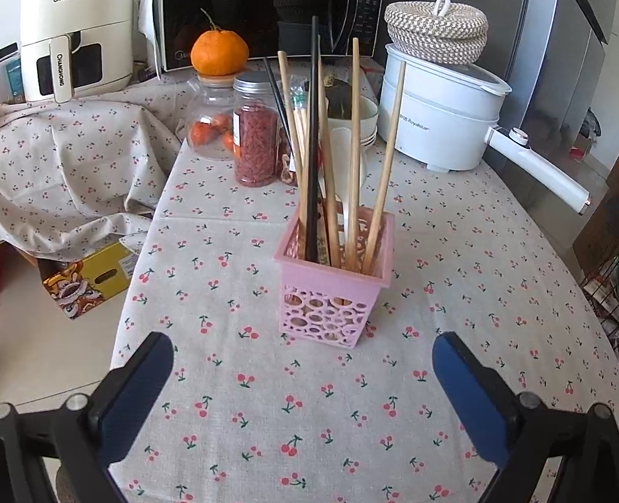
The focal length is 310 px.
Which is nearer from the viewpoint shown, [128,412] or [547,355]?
[128,412]

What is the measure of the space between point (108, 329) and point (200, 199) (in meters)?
0.415

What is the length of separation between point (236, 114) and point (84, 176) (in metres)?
0.340

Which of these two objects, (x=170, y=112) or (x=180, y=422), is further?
(x=170, y=112)

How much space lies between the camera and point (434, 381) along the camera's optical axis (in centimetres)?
24.3

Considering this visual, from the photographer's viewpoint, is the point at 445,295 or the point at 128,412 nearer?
the point at 128,412

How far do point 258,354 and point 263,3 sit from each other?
1.784 feet

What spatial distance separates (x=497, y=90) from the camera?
0.356 metres

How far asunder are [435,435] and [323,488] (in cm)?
10.0

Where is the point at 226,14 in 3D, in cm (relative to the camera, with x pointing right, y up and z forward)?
(-13.6, 39.6, 39.2)

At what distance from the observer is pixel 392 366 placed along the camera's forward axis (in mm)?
252

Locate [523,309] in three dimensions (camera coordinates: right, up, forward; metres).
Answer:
(0.260, -0.071, 0.306)

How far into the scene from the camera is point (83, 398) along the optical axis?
2.43 inches

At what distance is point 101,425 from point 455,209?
1.541 ft

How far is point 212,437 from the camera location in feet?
0.639

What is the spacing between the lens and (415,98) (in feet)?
1.377

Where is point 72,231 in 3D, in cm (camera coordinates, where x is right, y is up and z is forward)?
(-46.0, 3.7, 47.3)

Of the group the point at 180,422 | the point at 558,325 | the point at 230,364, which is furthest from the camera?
the point at 558,325

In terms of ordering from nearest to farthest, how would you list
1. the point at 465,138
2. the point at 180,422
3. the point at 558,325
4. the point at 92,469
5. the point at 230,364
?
the point at 92,469
the point at 180,422
the point at 230,364
the point at 558,325
the point at 465,138

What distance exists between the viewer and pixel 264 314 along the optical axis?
28.0 cm

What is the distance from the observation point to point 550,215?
1030 millimetres

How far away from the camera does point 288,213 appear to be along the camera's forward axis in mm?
376

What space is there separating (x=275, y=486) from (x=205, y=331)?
0.146 meters
